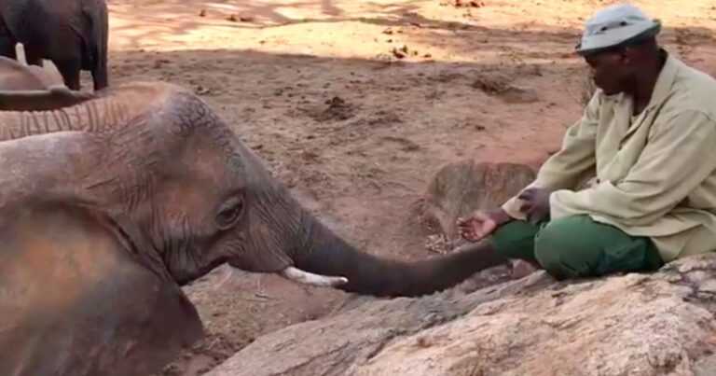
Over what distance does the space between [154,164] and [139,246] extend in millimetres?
246

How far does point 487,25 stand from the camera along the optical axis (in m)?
13.5

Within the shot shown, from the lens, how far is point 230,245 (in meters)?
4.04

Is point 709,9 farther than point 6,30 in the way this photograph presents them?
Yes

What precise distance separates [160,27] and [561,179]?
9069 millimetres

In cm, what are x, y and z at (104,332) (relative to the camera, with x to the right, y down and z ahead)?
(-72, 41, 362)

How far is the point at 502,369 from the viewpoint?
11.7 ft

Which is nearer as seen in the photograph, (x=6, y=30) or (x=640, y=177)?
(x=640, y=177)

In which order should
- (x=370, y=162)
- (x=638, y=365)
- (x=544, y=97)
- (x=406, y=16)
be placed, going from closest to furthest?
1. (x=638, y=365)
2. (x=370, y=162)
3. (x=544, y=97)
4. (x=406, y=16)

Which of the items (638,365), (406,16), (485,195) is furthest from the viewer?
(406,16)

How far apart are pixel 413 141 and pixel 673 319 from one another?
5.28 m

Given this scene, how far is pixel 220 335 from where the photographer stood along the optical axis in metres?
5.82

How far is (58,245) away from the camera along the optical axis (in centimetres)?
345

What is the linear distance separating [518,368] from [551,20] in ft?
35.3

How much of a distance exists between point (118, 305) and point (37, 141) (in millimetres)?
522

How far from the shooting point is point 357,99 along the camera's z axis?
9938 millimetres

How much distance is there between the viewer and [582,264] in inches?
164

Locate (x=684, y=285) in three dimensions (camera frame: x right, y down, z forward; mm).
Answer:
(988, 293, 3828)

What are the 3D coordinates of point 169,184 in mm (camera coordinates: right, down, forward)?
(-566, -11, 3793)

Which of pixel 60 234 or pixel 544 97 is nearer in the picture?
pixel 60 234

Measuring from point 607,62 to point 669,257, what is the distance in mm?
681

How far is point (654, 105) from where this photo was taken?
3926 millimetres

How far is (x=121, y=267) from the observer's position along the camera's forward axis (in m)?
3.62
